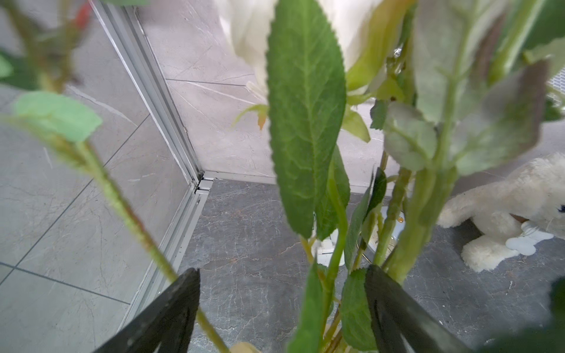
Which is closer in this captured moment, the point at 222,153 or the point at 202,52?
the point at 202,52

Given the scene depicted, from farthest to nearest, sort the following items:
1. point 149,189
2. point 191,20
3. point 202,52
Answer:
point 149,189 > point 202,52 > point 191,20

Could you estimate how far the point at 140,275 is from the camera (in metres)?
0.40

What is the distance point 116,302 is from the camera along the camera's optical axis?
350 mm

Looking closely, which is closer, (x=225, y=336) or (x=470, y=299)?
(x=225, y=336)

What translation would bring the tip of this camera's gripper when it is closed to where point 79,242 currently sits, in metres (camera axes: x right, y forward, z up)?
(-0.290, 0.187, -0.049)

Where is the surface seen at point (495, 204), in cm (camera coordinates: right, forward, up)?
(34.7, 32.0, -5.4)

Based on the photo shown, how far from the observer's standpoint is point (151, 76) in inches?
13.74

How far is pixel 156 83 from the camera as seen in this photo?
36.0 cm

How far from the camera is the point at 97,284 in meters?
0.31

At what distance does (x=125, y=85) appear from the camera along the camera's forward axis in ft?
1.08

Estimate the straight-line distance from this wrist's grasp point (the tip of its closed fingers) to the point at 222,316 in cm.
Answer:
31.1

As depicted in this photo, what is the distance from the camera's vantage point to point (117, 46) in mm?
298

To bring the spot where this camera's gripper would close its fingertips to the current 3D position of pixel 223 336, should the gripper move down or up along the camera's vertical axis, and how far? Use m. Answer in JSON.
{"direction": "down", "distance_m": 0.199}

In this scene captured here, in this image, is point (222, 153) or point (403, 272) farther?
point (222, 153)

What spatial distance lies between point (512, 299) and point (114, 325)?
703 mm

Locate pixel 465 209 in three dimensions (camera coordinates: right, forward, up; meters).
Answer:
(0.361, 0.388, -0.076)

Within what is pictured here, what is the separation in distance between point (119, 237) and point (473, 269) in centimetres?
65.3

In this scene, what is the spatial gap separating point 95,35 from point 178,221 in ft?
1.08

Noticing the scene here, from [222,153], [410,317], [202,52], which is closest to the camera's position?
[410,317]

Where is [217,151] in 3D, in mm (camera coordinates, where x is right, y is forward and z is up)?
(-157, 477, 39)

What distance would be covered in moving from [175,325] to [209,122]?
1.282 ft

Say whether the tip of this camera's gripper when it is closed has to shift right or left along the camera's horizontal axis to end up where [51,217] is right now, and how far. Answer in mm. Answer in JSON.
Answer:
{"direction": "left", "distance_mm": 288}

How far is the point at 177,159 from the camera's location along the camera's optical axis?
0.47 m

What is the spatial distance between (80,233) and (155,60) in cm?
27.8

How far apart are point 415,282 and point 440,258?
7.9 centimetres

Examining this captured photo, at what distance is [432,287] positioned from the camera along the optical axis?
1.173ft
